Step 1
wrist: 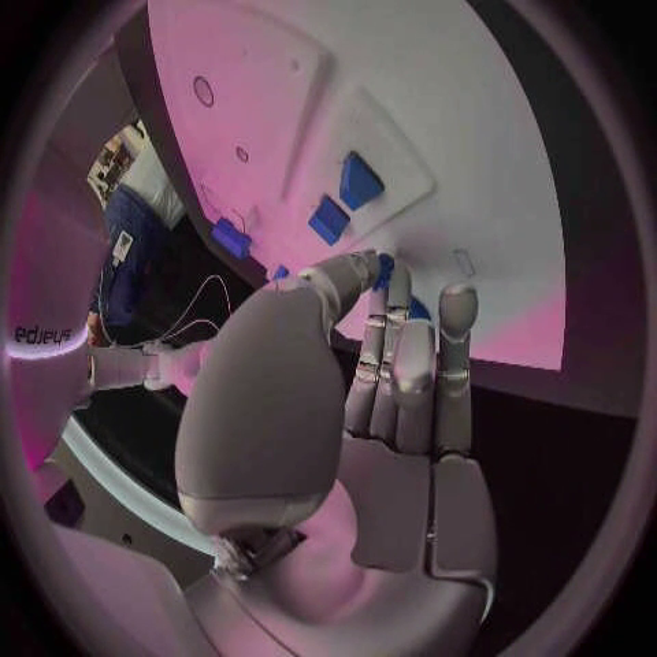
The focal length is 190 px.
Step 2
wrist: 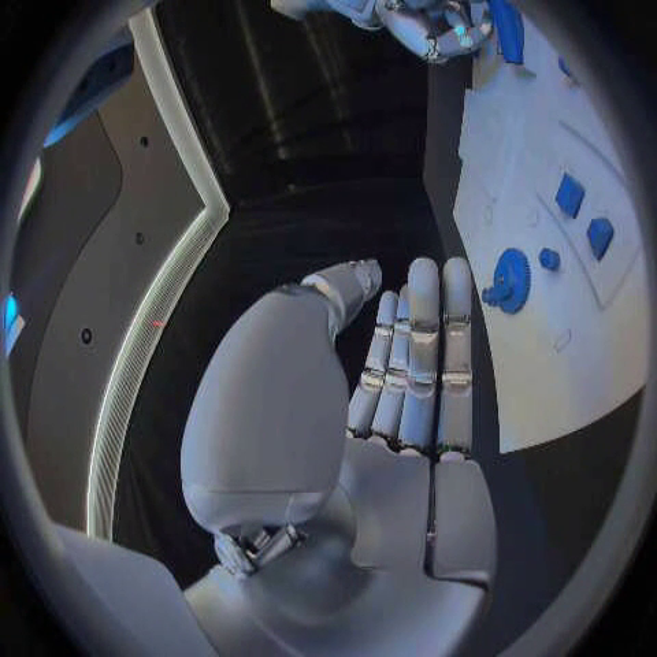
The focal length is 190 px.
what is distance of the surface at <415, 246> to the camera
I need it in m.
0.724
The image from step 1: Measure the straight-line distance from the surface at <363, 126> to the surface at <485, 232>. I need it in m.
0.074
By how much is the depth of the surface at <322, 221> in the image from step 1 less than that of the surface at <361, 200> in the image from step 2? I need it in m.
0.835
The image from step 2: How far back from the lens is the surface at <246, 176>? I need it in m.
1.125
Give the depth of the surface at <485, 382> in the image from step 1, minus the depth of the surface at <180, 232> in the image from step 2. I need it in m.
-0.855
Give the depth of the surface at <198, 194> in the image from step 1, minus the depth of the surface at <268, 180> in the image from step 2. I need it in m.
-0.889
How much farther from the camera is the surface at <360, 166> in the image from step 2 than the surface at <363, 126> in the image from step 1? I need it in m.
0.861
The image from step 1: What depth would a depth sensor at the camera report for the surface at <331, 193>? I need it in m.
0.106
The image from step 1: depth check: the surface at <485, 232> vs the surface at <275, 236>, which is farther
surface at <275, 236>
